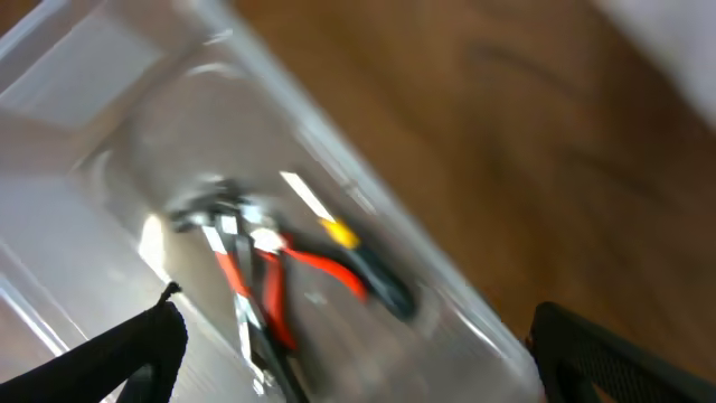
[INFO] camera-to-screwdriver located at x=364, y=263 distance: 27.2 centimeters.
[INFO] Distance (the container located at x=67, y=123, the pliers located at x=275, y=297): 19.5 centimeters.
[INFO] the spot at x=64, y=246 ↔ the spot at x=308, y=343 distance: 21.0 centimeters.
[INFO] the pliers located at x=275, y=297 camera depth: 28.5 centimeters.
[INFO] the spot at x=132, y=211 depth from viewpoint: 28.7 centimeters.
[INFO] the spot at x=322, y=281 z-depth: 28.8 centimeters.
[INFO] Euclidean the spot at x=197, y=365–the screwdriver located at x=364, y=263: 16.0 centimeters.
